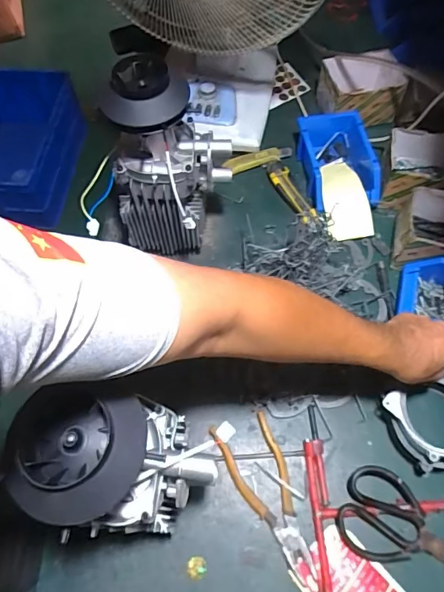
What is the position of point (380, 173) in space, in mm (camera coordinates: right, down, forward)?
(277, -216, 758)

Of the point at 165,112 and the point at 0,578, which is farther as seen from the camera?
the point at 0,578

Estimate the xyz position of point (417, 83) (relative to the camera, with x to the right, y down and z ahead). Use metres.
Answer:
(0.349, -0.380, 0.757)

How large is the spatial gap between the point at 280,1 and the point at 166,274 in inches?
19.00

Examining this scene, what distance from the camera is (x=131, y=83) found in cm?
51.1

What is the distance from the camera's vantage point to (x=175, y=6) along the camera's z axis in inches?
24.23

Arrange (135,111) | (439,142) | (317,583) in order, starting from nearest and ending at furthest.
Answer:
(135,111), (317,583), (439,142)

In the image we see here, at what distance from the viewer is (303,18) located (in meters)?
0.603

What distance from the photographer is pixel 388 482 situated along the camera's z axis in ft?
2.026

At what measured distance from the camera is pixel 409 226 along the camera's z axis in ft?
2.205

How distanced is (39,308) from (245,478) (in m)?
0.496

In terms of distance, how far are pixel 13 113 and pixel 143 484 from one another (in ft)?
5.253

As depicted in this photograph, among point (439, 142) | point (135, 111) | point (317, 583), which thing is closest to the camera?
point (135, 111)

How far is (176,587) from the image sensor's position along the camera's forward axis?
0.584 meters

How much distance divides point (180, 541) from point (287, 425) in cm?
20.0

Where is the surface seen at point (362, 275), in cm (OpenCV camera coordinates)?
(23.6, -3.6, 74.7)

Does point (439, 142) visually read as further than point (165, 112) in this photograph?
Yes

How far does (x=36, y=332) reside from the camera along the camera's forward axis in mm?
212

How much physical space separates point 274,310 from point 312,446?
329 mm

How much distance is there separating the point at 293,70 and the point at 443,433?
0.777 meters

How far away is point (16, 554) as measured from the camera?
82.4 centimetres

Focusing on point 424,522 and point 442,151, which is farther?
point 442,151

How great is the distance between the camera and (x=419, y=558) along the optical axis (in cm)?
58.4
